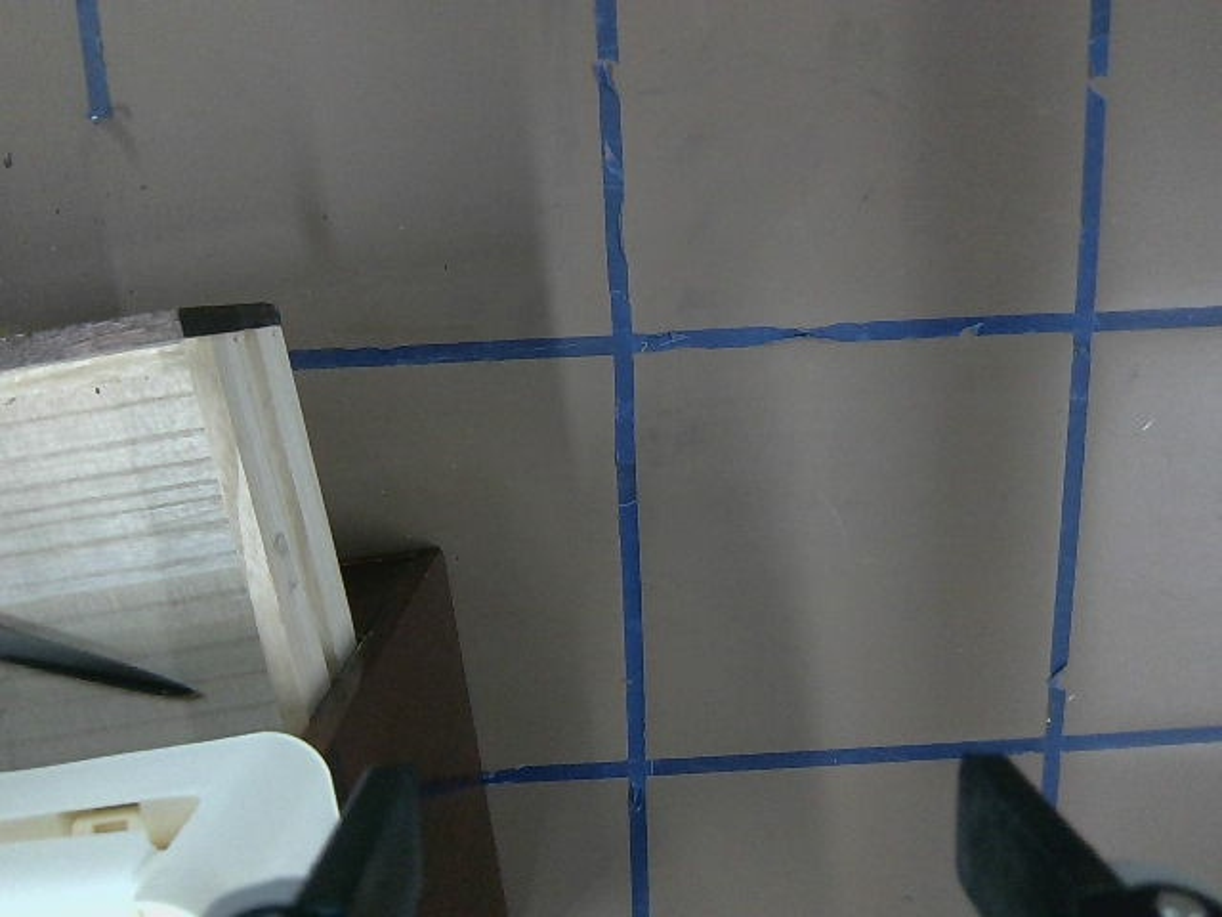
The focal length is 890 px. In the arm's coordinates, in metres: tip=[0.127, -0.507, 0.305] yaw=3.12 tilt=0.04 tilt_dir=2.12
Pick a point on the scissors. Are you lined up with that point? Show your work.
Scissors: pixel (23, 648)
Spot straight below the gripper: (625, 481)
Error right in the picture ≈ -0.242 m
Error up in the picture ≈ -0.040 m
Picture right, in the arm's axes = (cos(yaw), sin(yaw)) = (cos(3.12), sin(3.12)) = (-1.000, 0.022)
Picture up, in the arm's axes = (-sin(yaw), cos(yaw)) = (-0.022, -1.000)
Move = error right * picture right + error up * picture up = -0.242 * (-1.000, 0.022) + (-0.040) * (-0.022, -1.000) = (0.243, 0.035) m
New position = tip + move = (0.127, -0.507) + (0.243, 0.035) = (0.370, -0.472) m
Distance to move = sqrt(0.243^2 + 0.035^2) = 0.246 m
Lined up (within 0.02 m)? 0.246 >= 0.02, so no
